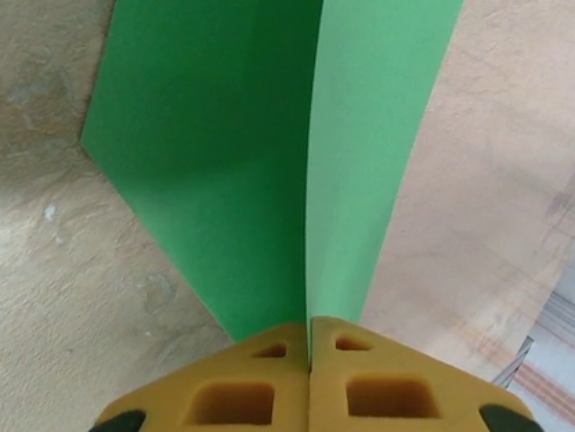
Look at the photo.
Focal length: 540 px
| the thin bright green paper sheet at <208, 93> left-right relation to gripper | left |
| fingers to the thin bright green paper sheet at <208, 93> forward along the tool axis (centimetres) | 1.4 |
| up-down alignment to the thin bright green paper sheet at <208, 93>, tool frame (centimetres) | up: 4.1 |
